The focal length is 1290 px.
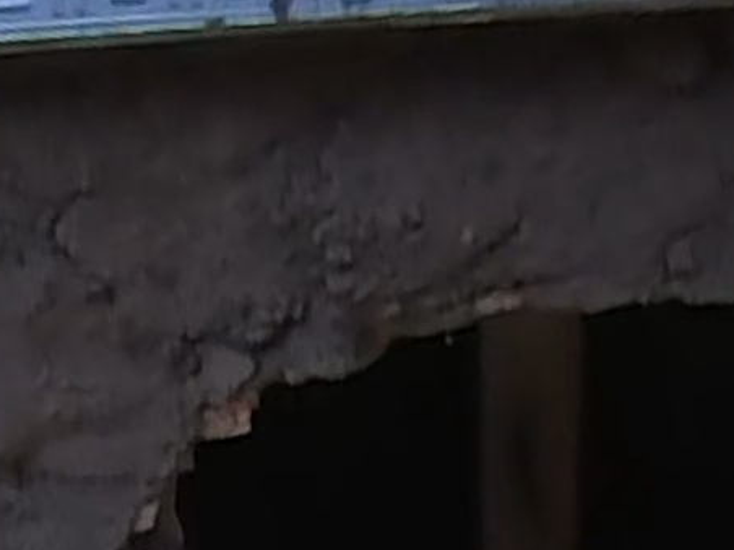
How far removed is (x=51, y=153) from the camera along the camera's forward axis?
65.6cm

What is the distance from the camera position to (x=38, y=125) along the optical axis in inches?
25.62

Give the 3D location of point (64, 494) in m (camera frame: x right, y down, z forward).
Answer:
(-0.186, 0.135, 0.774)

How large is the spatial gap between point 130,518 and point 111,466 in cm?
5.0

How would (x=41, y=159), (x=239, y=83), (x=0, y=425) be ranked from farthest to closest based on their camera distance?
(x=0, y=425) → (x=41, y=159) → (x=239, y=83)

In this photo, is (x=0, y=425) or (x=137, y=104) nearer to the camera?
(x=137, y=104)

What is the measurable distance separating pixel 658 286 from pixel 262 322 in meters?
0.213

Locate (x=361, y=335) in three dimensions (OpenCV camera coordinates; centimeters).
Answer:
(-0.4, 3.4, 71.4)

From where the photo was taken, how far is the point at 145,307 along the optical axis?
69.9 centimetres

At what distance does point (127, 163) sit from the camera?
0.655m

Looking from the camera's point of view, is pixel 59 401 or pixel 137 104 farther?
pixel 59 401

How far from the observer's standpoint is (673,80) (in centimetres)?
63.2

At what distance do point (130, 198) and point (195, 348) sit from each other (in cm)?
9.8

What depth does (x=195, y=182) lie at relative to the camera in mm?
659

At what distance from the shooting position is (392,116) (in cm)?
62.9

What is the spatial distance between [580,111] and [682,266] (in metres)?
0.108

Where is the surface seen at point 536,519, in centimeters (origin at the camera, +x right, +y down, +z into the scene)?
(38.3, 55.8, 291.9)

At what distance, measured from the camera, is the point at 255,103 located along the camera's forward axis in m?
0.605

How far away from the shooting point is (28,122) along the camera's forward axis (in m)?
0.650

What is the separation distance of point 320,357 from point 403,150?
0.133 m

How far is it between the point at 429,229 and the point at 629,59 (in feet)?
0.420

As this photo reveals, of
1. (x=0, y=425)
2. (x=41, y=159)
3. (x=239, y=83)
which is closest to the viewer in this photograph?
(x=239, y=83)

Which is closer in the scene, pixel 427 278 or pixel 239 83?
pixel 239 83
